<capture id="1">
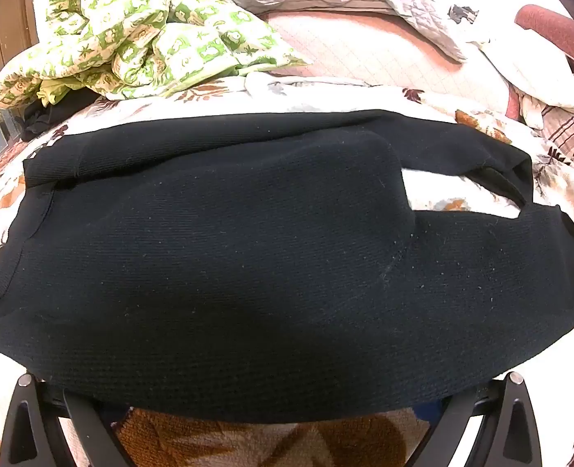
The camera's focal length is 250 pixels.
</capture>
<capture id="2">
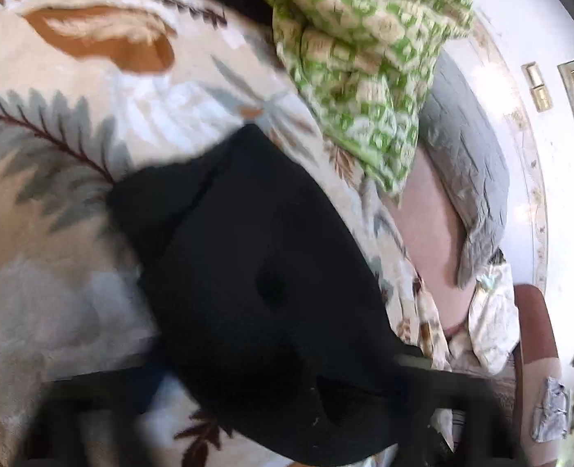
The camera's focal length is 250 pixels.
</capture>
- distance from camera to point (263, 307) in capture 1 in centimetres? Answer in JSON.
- {"result_cm": 9}
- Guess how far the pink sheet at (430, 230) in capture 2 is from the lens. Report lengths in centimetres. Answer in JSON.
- {"result_cm": 57}
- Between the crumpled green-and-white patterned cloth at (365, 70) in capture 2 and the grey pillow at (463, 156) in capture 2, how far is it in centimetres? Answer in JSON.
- {"result_cm": 30}
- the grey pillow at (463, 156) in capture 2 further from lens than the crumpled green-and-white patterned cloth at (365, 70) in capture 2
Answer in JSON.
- {"result": true}
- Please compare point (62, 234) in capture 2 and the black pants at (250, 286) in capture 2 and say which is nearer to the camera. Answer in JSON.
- {"result": "point (62, 234) in capture 2"}
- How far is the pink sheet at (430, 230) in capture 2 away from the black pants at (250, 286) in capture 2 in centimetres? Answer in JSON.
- {"result_cm": 58}
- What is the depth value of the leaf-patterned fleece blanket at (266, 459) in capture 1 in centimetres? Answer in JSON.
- {"result_cm": 6}
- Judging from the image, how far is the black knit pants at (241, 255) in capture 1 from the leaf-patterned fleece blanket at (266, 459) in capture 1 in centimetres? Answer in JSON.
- {"result_cm": 9}
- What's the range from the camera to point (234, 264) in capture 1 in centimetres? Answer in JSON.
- {"result_cm": 11}
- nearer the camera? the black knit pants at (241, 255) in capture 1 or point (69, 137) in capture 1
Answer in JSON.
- {"result": "black knit pants at (241, 255) in capture 1"}
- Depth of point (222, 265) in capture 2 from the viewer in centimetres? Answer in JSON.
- {"result_cm": 12}
